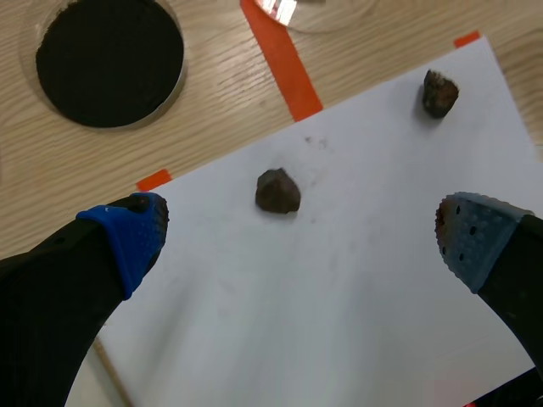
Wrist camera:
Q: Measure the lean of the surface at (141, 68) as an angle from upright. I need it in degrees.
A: 88 degrees
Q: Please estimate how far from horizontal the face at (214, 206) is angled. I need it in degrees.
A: 0 degrees
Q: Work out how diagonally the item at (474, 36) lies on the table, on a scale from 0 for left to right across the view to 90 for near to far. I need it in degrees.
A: 26 degrees
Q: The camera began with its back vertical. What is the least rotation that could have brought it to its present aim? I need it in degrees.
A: 85 degrees
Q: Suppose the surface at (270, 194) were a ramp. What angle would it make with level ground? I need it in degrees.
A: 39 degrees
